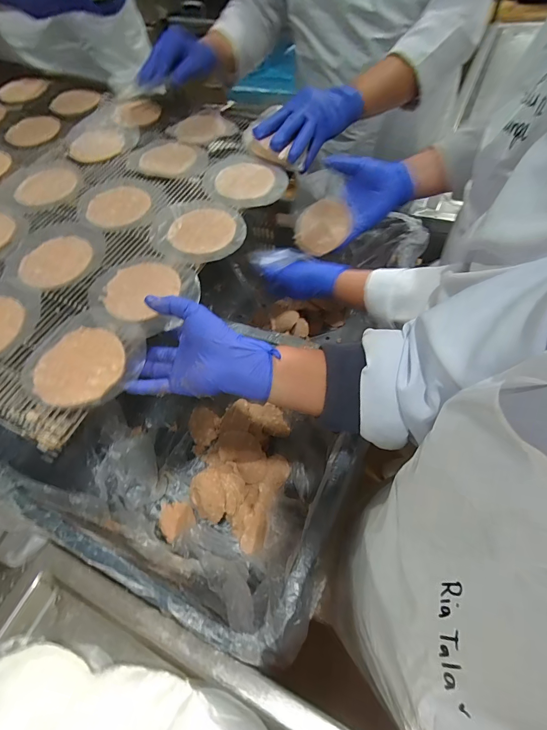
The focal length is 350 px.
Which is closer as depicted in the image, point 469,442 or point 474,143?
point 469,442

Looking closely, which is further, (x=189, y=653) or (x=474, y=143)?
(x=474, y=143)

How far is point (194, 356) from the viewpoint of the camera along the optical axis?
337 mm

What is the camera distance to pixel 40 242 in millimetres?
459

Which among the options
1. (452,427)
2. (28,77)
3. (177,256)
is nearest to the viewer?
(452,427)

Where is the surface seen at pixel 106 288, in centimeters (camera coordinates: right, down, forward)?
(-19.1, -8.7, 40.5)

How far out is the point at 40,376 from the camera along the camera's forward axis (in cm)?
35.1

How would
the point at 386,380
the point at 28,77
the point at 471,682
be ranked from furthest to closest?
the point at 28,77 > the point at 386,380 > the point at 471,682

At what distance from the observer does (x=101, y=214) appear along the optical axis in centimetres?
48.9

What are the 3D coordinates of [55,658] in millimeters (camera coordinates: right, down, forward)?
(-230, 309, 374)

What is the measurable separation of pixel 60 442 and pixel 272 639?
0.285m

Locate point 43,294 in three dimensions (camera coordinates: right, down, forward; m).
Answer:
(-0.266, -0.082, 0.411)

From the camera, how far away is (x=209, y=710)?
0.355 m

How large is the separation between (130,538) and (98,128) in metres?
0.669

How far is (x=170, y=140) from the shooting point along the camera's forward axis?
1.914 ft

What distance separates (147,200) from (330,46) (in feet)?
1.741

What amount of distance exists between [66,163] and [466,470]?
2.164 ft

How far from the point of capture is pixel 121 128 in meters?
0.592

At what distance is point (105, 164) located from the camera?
0.554m

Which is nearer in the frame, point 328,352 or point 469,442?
point 469,442

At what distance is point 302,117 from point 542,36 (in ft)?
1.016

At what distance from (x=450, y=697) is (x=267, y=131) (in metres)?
0.656

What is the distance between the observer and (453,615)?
0.198m
